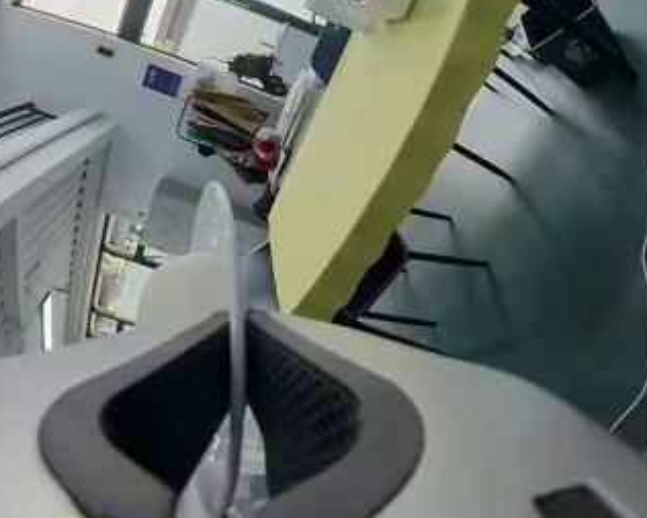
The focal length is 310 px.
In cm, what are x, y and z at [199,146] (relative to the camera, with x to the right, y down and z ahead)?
(-140.9, -126.2, 318.9)

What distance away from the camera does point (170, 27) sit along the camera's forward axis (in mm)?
2702

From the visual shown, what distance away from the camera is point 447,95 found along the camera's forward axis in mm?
572

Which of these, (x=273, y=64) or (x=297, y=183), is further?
(x=273, y=64)

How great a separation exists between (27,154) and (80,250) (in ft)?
8.402

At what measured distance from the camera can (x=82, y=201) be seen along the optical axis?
340.8 centimetres

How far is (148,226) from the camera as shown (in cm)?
350.7

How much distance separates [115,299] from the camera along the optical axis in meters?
5.034

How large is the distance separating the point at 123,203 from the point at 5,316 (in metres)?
2.101

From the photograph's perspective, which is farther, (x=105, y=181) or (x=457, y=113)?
(x=105, y=181)

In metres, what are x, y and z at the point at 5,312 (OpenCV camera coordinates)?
(-3.110, 0.805, 2.221)

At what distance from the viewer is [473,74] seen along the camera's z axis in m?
0.556

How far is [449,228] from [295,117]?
5.789 ft

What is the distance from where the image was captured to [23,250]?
232.5 cm

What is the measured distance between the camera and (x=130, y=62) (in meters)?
2.601

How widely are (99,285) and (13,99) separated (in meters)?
3.516
